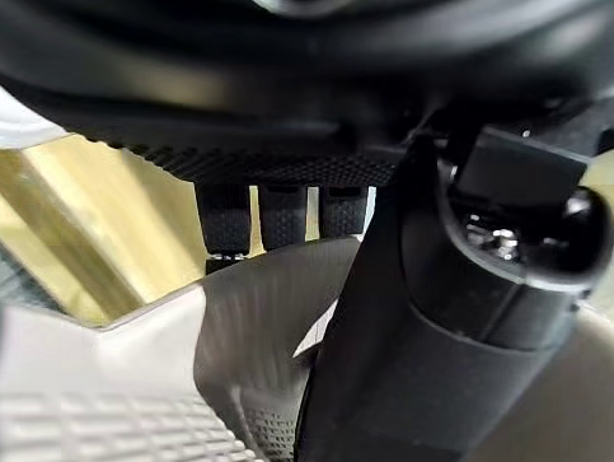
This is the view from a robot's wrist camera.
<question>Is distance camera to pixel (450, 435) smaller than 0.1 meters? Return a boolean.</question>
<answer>True</answer>
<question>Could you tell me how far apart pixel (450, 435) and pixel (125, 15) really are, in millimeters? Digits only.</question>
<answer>84</answer>
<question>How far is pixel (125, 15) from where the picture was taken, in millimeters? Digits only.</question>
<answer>48</answer>
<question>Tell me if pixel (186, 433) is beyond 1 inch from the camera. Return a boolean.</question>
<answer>True</answer>
